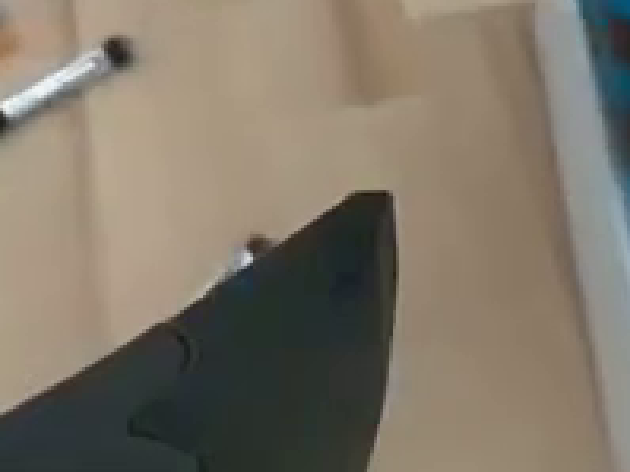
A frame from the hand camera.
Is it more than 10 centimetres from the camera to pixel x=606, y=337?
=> Yes
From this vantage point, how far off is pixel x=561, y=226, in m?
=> It's 0.275 metres away.
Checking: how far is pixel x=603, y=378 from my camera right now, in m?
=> It's 0.246 metres away.
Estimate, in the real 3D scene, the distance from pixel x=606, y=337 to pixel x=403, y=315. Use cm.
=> Roughly 5.5 centimetres in a straight line.
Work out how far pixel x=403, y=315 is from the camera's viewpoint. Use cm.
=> Looks like 26.7 centimetres.
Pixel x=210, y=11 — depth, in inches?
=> It's 12.1 inches away.
